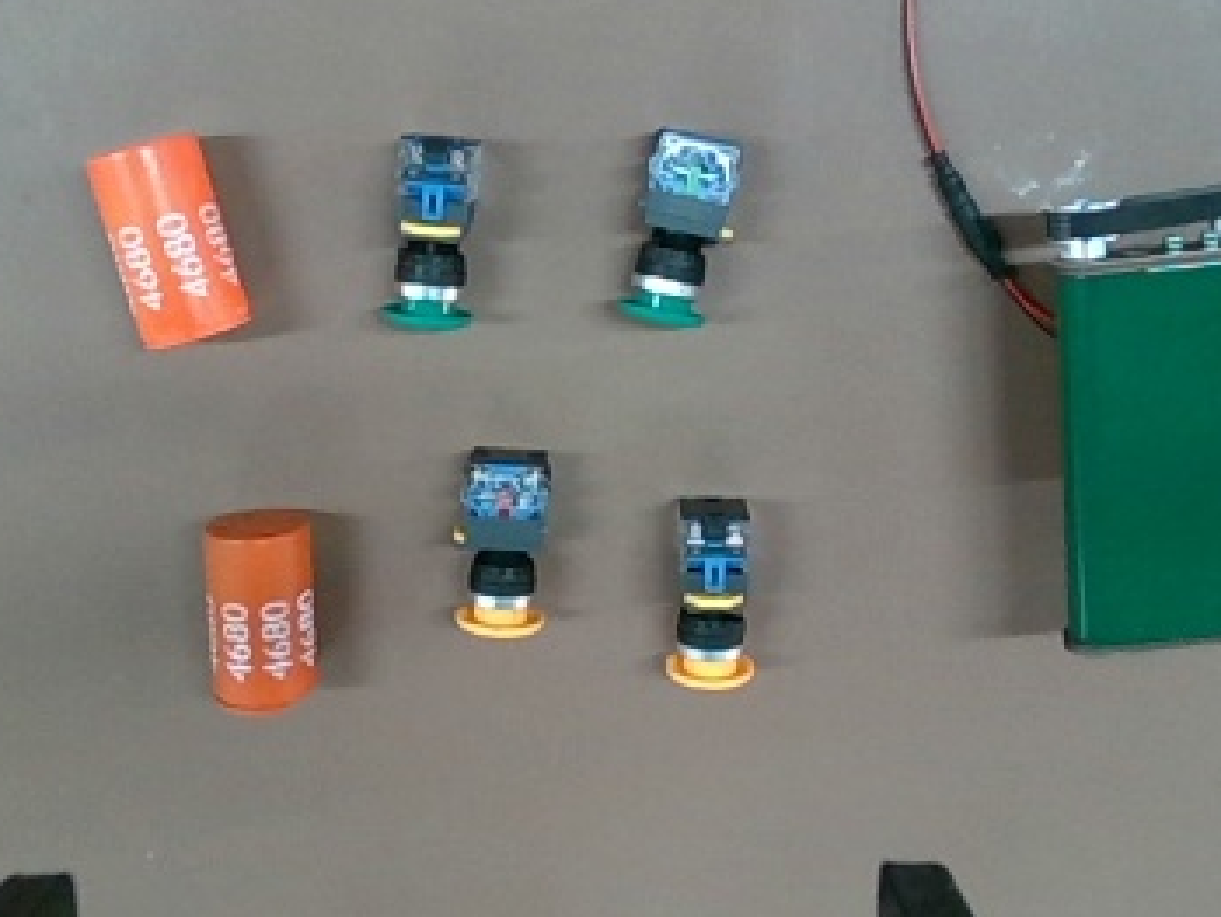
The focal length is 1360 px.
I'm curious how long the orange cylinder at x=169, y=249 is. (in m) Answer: Around 0.081 meters long.
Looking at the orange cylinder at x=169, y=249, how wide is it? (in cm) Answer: About 4.3 centimeters across.
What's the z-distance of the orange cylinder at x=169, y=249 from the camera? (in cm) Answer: Maybe 54.1 centimeters.
